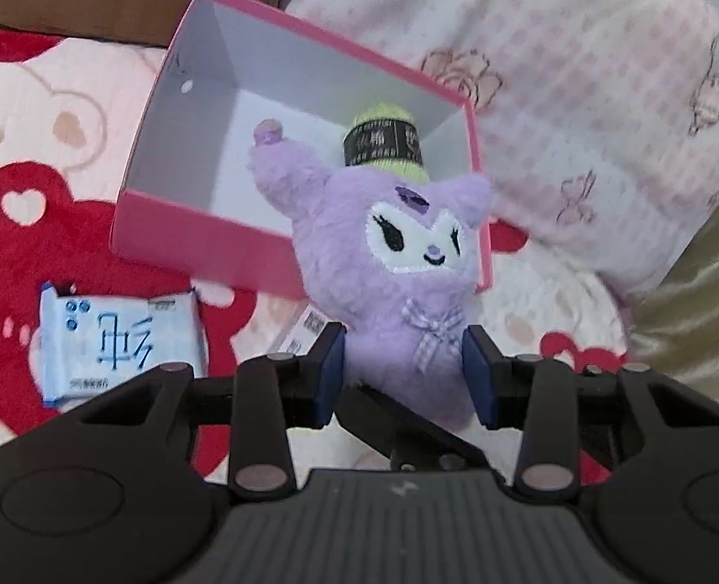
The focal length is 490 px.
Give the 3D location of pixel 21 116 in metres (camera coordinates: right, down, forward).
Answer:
(-0.293, -0.135, 0.323)

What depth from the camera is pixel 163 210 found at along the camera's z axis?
0.271 m

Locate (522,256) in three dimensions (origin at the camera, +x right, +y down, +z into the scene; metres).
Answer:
(0.201, -0.041, 0.580)

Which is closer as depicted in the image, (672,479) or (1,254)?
(672,479)

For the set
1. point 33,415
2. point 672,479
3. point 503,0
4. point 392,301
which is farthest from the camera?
point 503,0

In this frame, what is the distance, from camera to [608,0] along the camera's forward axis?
14.92 inches

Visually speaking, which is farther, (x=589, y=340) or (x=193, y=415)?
(x=589, y=340)

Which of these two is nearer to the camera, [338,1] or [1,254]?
[1,254]

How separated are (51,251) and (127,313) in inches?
3.21

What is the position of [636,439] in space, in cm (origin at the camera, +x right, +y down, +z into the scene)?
(4.6, 2.7, 7.1)

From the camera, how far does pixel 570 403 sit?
0.270 ft

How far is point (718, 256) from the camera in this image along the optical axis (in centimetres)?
78.9

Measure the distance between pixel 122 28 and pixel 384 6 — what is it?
253 millimetres

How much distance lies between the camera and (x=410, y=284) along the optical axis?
0.506ft

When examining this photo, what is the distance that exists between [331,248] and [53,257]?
0.273 meters

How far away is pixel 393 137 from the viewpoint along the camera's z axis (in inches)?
16.82

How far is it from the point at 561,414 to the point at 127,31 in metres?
0.469

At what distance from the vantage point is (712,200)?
546 millimetres

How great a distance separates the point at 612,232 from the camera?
1.862 feet

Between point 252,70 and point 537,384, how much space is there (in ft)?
1.389

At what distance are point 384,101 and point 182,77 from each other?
202 millimetres

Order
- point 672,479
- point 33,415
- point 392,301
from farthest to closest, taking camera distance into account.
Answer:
point 33,415 > point 392,301 > point 672,479

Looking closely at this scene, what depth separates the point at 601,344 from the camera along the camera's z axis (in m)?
0.595
